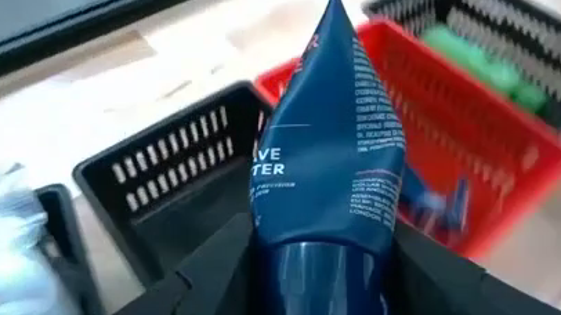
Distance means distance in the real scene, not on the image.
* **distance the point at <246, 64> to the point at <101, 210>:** 7.2in
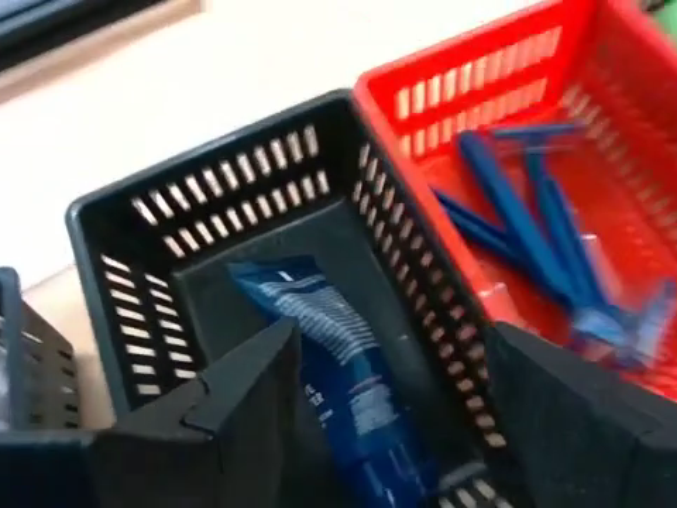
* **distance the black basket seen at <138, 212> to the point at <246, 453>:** 5.0in
